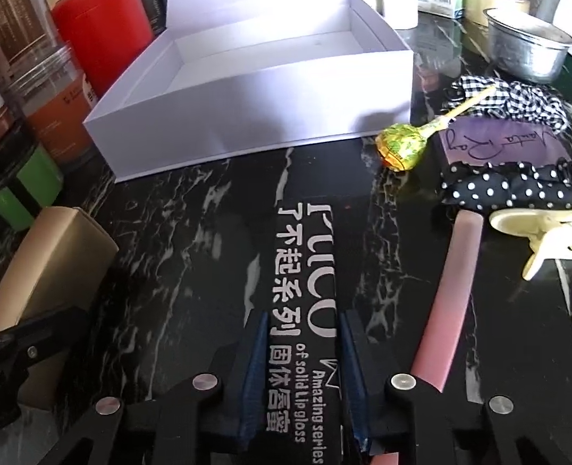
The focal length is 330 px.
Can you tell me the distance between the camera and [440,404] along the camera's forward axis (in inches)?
2.55

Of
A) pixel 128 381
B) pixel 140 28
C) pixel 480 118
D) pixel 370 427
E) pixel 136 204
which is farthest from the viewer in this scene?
pixel 140 28

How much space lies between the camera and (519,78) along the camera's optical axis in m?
0.228

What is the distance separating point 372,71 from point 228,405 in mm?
179

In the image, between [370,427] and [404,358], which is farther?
[404,358]

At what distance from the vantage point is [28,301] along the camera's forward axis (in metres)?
0.111

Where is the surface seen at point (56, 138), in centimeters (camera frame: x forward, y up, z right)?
(23.6, 8.5, -21.0)

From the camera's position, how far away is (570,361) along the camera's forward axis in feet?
0.306

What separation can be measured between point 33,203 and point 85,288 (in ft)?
0.456

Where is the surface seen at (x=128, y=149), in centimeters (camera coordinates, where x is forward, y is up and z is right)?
(20.9, 5.9, -11.3)

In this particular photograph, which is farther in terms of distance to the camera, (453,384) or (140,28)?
(140,28)

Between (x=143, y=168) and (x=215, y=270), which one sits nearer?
(x=215, y=270)

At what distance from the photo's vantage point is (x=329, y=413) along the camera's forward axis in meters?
0.093

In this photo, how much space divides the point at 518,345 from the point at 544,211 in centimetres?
6.5

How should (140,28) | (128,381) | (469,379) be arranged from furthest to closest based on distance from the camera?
(140,28) → (128,381) → (469,379)

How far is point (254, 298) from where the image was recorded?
0.488ft

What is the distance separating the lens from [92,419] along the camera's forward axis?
6.0 centimetres

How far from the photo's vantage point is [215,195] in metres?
0.197

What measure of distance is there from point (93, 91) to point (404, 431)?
13.60 inches

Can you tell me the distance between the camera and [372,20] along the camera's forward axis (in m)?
0.231

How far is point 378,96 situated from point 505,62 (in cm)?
16.7

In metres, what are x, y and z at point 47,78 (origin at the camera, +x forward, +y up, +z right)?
(0.202, 0.130, -0.207)

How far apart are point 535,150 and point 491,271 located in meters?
0.087
